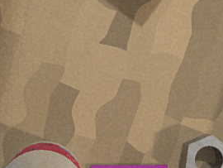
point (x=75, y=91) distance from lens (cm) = 29.9
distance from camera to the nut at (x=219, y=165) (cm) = 29.7
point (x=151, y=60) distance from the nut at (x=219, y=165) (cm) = 7.4
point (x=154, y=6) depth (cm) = 30.6
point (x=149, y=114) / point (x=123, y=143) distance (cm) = 2.4
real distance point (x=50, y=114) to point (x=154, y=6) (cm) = 9.1
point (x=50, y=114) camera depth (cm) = 29.6
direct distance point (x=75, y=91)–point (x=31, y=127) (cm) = 3.4
